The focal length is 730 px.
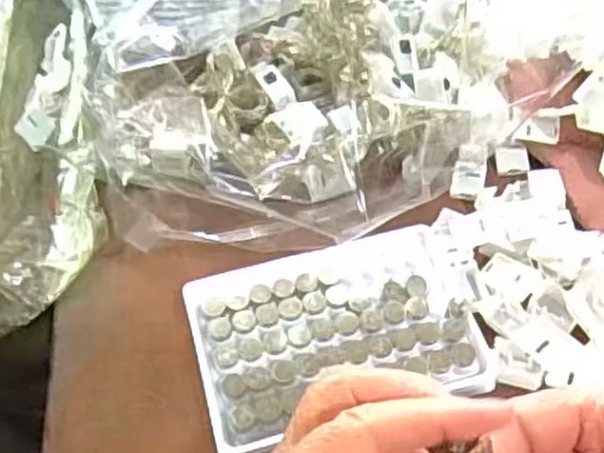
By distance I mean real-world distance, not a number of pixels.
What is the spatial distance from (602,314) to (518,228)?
65 millimetres

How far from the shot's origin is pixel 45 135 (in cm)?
47.7

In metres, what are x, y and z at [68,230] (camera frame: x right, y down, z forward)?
(-0.130, 0.003, 0.426)

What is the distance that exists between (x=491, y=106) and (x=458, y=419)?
0.920 ft

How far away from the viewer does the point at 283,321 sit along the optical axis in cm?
35.3

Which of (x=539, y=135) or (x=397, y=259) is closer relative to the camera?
(x=397, y=259)

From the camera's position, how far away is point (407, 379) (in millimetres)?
229

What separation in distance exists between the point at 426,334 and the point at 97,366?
166 mm

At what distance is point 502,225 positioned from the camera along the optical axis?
1.280ft

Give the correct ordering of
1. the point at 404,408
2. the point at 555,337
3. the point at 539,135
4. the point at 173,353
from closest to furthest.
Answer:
the point at 404,408, the point at 555,337, the point at 173,353, the point at 539,135

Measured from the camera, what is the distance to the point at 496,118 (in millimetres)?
440

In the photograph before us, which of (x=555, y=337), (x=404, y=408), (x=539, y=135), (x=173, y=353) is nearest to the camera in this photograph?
(x=404, y=408)

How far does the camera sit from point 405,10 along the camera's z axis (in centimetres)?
48.6

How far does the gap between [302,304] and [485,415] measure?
0.541 ft

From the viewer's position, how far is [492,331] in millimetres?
360

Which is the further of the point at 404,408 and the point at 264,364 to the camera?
the point at 264,364

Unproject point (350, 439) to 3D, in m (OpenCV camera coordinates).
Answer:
(0.014, 0.061, 0.205)

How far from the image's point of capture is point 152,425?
34.9 cm

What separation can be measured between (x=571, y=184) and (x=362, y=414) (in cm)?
24.7

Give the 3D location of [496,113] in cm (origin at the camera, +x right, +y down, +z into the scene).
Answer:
(11.8, -6.7, 44.0)

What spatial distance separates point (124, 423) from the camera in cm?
35.2

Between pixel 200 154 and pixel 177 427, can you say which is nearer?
pixel 177 427

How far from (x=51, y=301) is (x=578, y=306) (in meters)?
0.28
